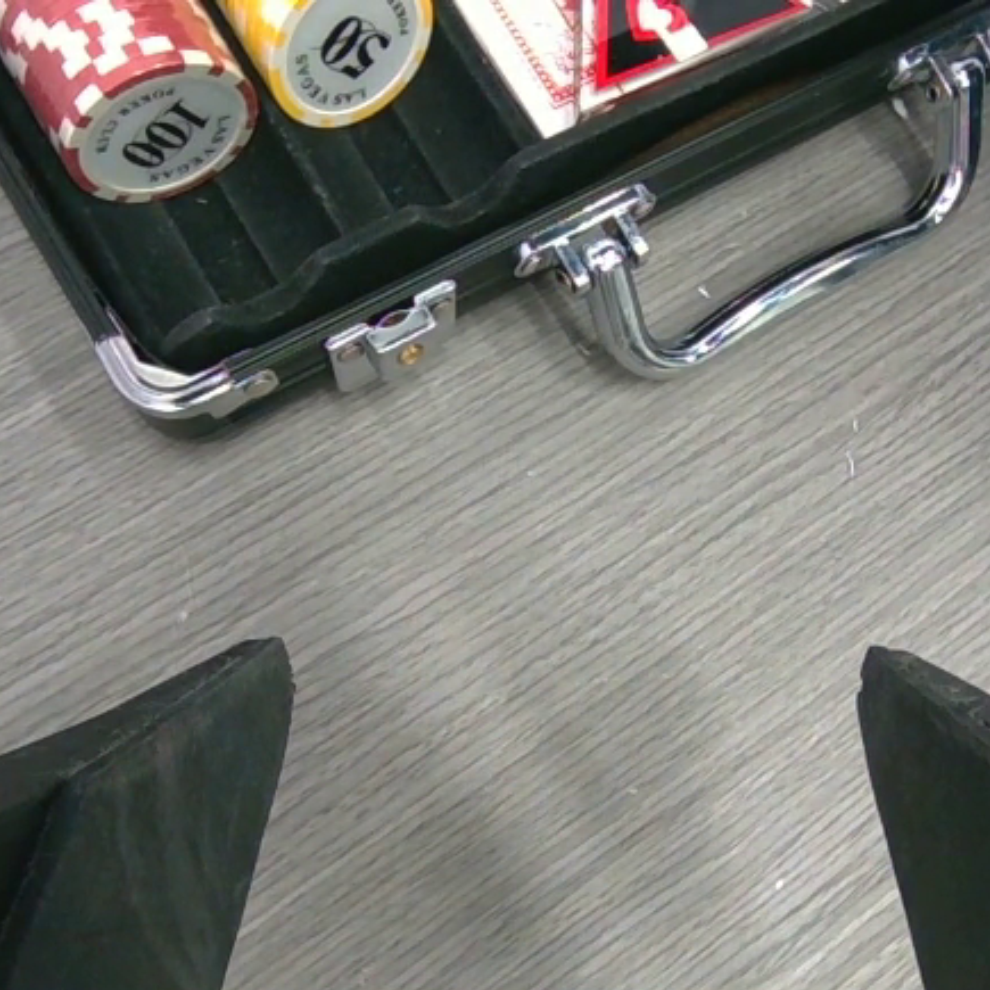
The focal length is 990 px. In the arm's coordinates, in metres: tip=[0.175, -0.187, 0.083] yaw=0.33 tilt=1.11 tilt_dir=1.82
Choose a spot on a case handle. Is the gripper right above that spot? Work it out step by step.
Case handle: pixel (592, 249)
Going straight down, the gripper lands at: (518, 705)
Error right in the picture ≈ 0.010 m
Error up in the picture ≈ 0.092 m
Picture right, in the arm's axes = (cos(yaw), sin(yaw)) = (cos(0.33), sin(0.33)) = (0.946, 0.324)
Picture up, in the arm's axes = (-sin(yaw), cos(yaw)) = (-0.324, 0.946)
Move = error right × picture right + error up × picture up = 0.010 × (0.946, 0.324) + 0.092 × (-0.324, 0.946) = (-0.020, 0.090) m
Target = tip + move = (0.175, -0.187) + (-0.020, 0.090) = (0.155, -0.097) m
Length of the move = √((-0.020)² + 0.090²) = 0.092 m
Lined up (within 0.02 m)? 0.092 ≥ 0.02, so no
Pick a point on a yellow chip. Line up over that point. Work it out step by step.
Yellow chip: pixel (337, 51)
Going straight down, the gripper lands at: (518, 705)
Error right in the picture ≈ -0.044 m
Error up in the picture ≈ 0.131 m
Picture right, in the arm's axes = (cos(yaw), sin(yaw)) = (cos(0.33), sin(0.33)) = (0.946, 0.324)
Picture up, in the arm's axes = (-sin(yaw), cos(yaw)) = (-0.324, 0.946)
Move = error right × picture right + error up × picture up = -0.044 × (0.946, 0.324) + 0.131 × (-0.324, 0.946) = (-0.084, 0.110) m
Target = tip + move = (0.175, -0.187) + (-0.084, 0.110) = (0.091, -0.077) m
Length of the move = √((-0.084)² + 0.110²) = 0.138 m
Already lined up (within 0.02 m)? 0.138 ≥ 0.02, so no
